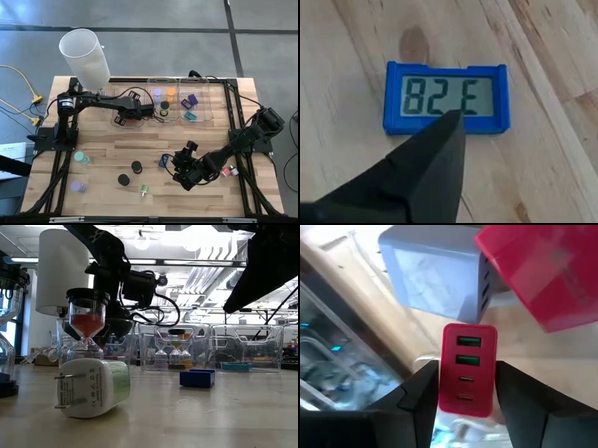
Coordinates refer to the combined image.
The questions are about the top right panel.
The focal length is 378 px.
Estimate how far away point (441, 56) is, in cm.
21.3
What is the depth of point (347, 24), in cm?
20.9
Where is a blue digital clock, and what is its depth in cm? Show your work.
Position in the image: (446, 100)
Edges: (384, 98), (510, 98)
Size in the image = 510 - 384 = 126 px
Real size ≈ 6.3 cm
Distance = focal length × real size / size in the image = 378 × 6.3 / 126 = 18.9 cm
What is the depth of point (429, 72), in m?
0.194
